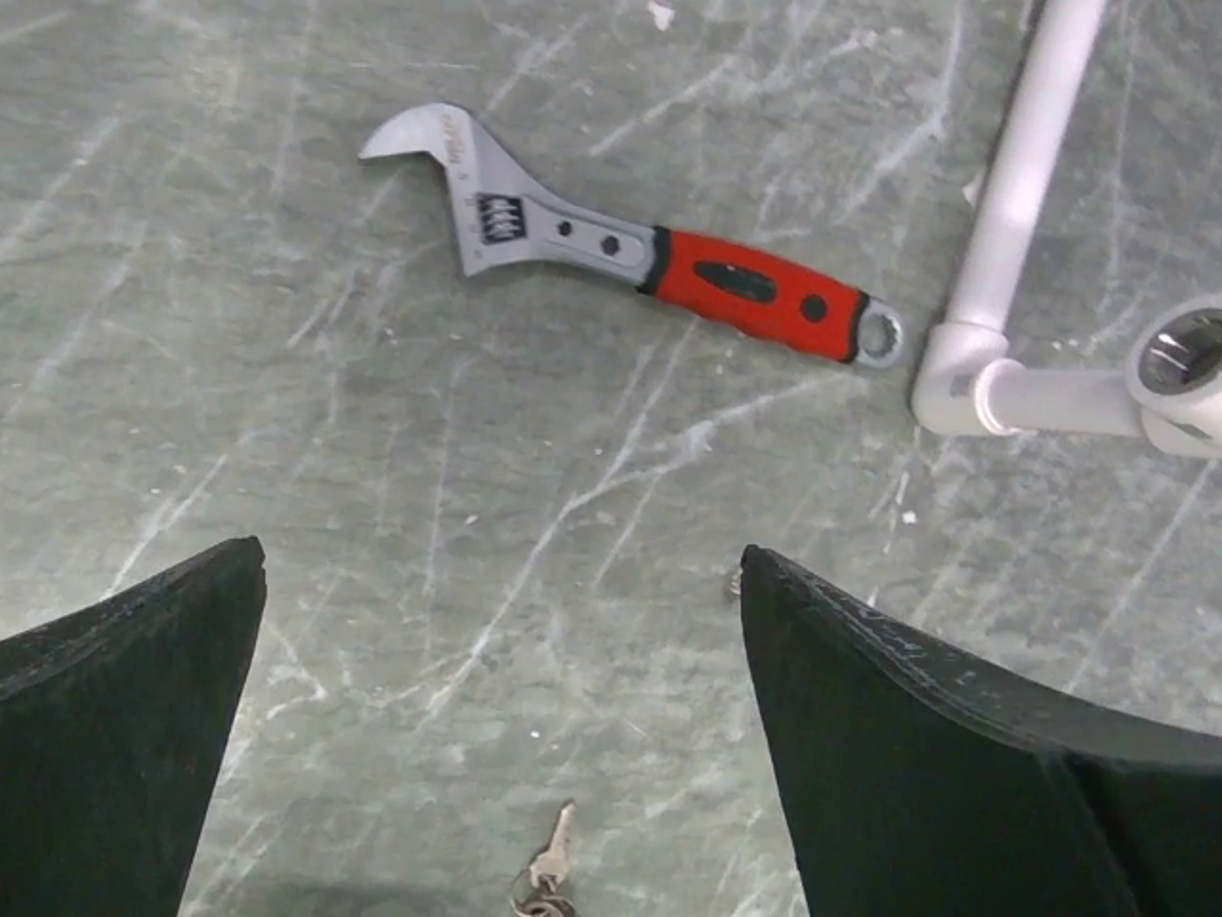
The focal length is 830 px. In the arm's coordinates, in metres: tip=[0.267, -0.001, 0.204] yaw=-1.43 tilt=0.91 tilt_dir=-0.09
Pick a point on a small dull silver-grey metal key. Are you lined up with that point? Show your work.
Small dull silver-grey metal key: pixel (547, 879)
Going straight down, the gripper lands at: (385, 498)
Offset right in the picture ≈ 0.072 m
Offset up in the picture ≈ -0.170 m
Picture right, in the arm's axes = (cos(yaw), sin(yaw)) = (cos(-1.43), sin(-1.43)) = (0.140, -0.990)
Picture up, in the arm's axes = (-sin(yaw), cos(yaw)) = (0.990, 0.140)
Move = offset right × picture right + offset up × picture up = 0.072 × (0.140, -0.990) + (-0.170) × (0.990, 0.140) = (-0.158, -0.095) m
New position = tip + move = (0.267, -0.001) + (-0.158, -0.095) = (0.109, -0.096) m
Distance to move = √((-0.158)² + (-0.095)²) = 0.184 m
Lined up (within 0.02 m)? 0.184 ≥ 0.02, so no
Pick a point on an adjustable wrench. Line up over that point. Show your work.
Adjustable wrench: pixel (623, 245)
Going straight down, the gripper lands at: (385, 498)
Offset right in the picture ≈ 0.096 m
Offset up in the picture ≈ 0.107 m
Picture right, in the arm's axes = (cos(yaw), sin(yaw)) = (cos(-1.43), sin(-1.43)) = (0.140, -0.990)
Picture up, in the arm's axes = (-sin(yaw), cos(yaw)) = (0.990, 0.140)
Move = offset right × picture right + offset up × picture up = 0.096 × (0.140, -0.990) + 0.107 × (0.990, 0.140) = (0.119, -0.080) m
New position = tip + move = (0.267, -0.001) + (0.119, -0.080) = (0.386, -0.081) m
Distance to move = √(0.119² + (-0.080)²) = 0.143 m
Lined up to begin with (within 0.02 m)? 0.143 ≥ 0.02, so no
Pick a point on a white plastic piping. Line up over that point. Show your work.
White plastic piping: pixel (1024, 172)
Going straight down, the gripper lands at: (385, 498)
Offset right in the picture ≈ 0.288 m
Offset up in the picture ≈ 0.152 m
Picture right, in the arm's axes = (cos(yaw), sin(yaw)) = (cos(-1.43), sin(-1.43)) = (0.140, -0.990)
Picture up, in the arm's axes = (-sin(yaw), cos(yaw)) = (0.990, 0.140)
Move = offset right × picture right + offset up × picture up = 0.288 × (0.140, -0.990) + 0.152 × (0.990, 0.140) = (0.191, -0.264) m
New position = tip + move = (0.267, -0.001) + (0.191, -0.264) = (0.458, -0.265) m
Distance to move = √(0.191² + (-0.264)²) = 0.326 m
Lined up to begin with (within 0.02 m)? 0.326 ≥ 0.02, so no
